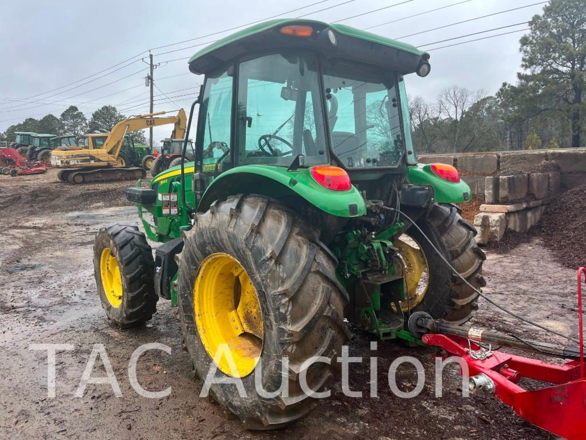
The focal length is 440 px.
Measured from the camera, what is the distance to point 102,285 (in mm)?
4516

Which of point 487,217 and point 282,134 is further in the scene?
point 487,217

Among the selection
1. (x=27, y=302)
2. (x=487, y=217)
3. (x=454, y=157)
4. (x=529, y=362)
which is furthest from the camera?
(x=454, y=157)

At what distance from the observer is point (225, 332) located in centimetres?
305

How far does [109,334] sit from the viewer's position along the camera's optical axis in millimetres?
4180

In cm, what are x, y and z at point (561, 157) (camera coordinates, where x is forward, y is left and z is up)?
(870, -531, 124)

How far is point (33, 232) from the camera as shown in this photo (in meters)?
10.5

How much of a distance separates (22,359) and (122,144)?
19498mm

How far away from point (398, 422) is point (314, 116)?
196 centimetres

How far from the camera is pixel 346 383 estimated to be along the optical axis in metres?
3.13

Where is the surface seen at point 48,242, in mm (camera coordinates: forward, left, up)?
(9195, 5104, -462)

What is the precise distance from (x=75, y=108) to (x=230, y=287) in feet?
225

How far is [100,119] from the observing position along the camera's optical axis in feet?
195

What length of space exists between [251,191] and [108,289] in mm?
2392

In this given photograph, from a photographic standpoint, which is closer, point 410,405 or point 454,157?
point 410,405

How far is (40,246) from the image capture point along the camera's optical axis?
872cm

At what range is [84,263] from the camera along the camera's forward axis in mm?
7234

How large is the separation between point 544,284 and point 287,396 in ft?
15.4

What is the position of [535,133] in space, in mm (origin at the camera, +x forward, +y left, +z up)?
(31344, -17290, 6162)

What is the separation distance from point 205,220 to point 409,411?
1781 mm

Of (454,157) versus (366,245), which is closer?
(366,245)

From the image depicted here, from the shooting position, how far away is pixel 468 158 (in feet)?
31.3

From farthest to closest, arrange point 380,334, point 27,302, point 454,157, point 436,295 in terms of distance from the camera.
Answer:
point 454,157, point 27,302, point 436,295, point 380,334
